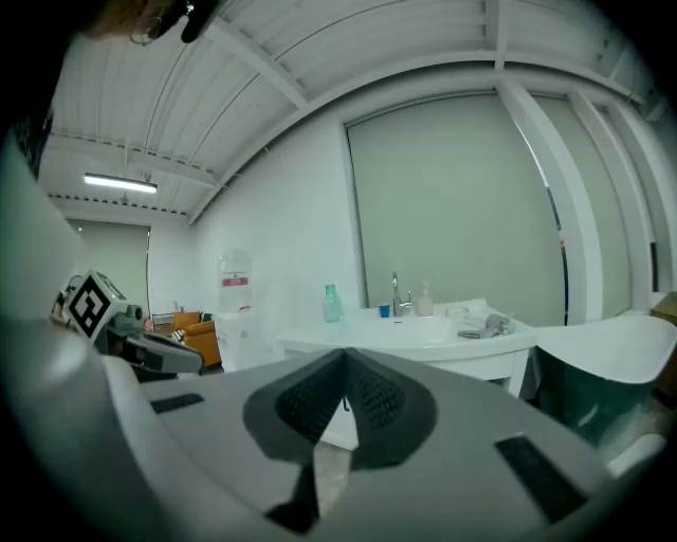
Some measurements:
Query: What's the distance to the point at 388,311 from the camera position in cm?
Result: 88.1cm
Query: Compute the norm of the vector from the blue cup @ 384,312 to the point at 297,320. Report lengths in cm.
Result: 76.6cm
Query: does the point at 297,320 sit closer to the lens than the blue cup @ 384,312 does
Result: no
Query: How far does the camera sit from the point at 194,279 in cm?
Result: 289.1cm
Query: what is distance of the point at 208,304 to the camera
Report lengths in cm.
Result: 236.0cm
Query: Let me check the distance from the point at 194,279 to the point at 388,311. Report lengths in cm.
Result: 417.0cm
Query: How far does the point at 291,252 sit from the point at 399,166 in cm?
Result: 112.7cm
